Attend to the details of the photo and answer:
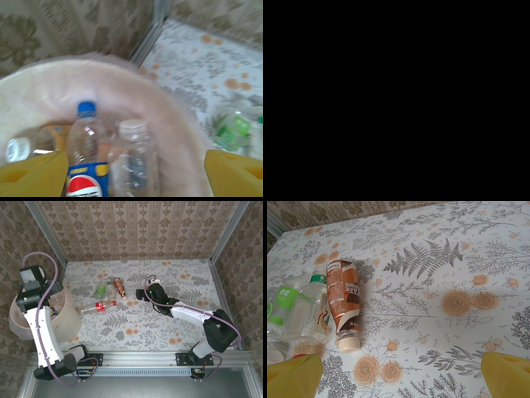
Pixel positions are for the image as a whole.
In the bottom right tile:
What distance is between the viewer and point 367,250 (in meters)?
0.385

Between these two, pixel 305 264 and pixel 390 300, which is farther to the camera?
pixel 305 264

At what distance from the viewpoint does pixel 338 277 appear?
27.7 centimetres

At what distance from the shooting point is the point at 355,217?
51.8cm

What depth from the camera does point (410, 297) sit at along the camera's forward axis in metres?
0.281

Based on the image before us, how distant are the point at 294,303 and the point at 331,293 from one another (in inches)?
3.26

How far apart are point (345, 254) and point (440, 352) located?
32.5cm

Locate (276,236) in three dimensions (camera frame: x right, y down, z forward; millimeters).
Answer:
(-484, -246, 624)

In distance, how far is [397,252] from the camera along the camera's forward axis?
0.349 meters

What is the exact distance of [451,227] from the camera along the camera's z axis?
0.336 meters

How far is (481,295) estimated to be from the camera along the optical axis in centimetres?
24.4

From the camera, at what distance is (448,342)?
8.89 inches

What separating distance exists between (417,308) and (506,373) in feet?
0.645

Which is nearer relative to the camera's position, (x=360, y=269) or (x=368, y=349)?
(x=368, y=349)

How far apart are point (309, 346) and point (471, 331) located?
0.929 feet

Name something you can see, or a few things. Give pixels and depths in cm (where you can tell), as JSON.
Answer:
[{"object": "brown bottle", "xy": [342, 297], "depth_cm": 26.3}, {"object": "clear bottle", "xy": [310, 310]}]

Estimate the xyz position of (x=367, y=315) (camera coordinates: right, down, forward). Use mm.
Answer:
(-58, 29, 292)

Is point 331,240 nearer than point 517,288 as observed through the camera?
No
